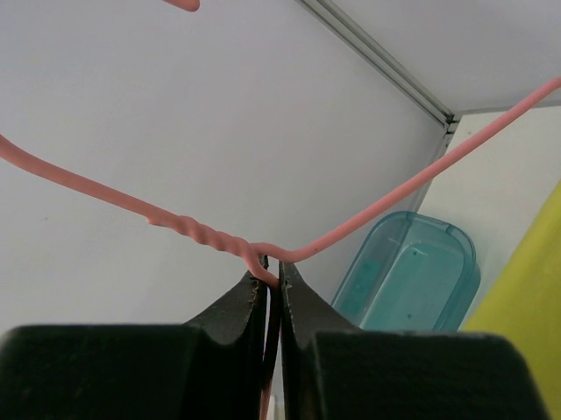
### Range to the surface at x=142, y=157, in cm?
58.4cm

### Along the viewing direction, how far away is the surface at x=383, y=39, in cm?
68.7cm

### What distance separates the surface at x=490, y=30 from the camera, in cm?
54.5cm

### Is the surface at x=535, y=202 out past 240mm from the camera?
yes

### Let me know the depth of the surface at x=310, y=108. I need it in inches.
27.3in

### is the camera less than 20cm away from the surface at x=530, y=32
no

